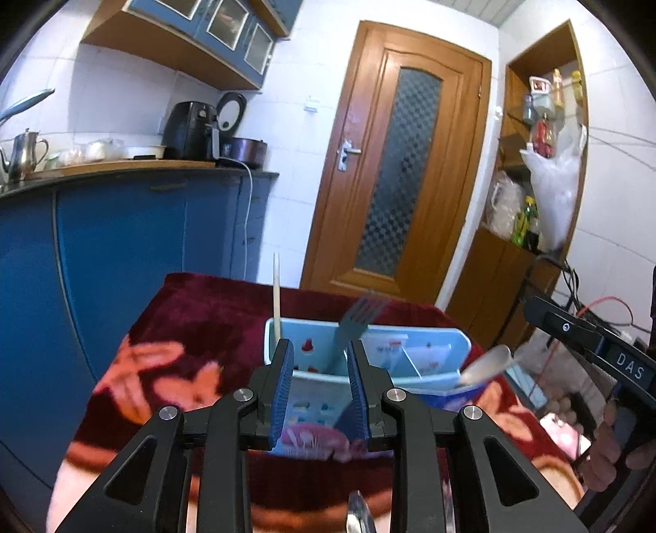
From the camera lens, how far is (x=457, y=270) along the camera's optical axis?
1.387 metres

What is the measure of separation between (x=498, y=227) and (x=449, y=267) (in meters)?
0.451

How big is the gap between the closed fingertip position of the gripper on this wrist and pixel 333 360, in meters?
0.091

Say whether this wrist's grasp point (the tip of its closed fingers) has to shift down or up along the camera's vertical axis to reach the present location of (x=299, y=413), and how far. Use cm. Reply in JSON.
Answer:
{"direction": "down", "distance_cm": 5.7}

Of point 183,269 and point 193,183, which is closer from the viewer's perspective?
point 193,183

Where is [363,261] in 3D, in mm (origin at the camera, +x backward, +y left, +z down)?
(-1489, -245, -112)

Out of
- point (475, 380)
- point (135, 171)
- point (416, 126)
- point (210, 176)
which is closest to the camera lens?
point (475, 380)

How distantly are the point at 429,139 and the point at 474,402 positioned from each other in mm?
1359

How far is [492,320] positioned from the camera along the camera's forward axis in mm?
878

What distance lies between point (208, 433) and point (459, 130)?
1.608 meters

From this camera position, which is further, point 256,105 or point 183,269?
point 256,105

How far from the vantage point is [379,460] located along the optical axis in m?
0.192

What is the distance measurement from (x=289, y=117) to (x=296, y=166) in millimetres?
312

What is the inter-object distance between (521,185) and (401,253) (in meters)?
0.810

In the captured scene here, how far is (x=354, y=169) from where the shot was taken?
129.1 cm

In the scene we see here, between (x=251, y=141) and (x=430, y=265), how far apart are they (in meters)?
1.223

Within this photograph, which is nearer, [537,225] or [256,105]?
[537,225]

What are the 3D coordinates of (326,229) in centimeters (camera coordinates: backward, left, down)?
(-143.5, -2.3, -29.4)

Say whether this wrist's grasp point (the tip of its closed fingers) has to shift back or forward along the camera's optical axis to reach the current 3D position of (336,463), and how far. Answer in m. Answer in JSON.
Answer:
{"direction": "forward", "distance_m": 0.054}

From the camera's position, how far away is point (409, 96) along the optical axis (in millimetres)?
1087

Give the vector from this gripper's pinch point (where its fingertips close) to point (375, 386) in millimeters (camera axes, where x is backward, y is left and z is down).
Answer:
(49, -19, 2)

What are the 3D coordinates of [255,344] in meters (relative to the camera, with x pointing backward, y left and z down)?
(-0.316, 0.087, 0.083)

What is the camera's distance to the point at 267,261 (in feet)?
5.223

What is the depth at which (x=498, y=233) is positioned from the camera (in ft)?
3.288

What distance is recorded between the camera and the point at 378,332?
21.4cm

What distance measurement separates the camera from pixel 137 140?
79.4 cm

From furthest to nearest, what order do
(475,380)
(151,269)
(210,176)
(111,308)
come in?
(210,176), (151,269), (111,308), (475,380)
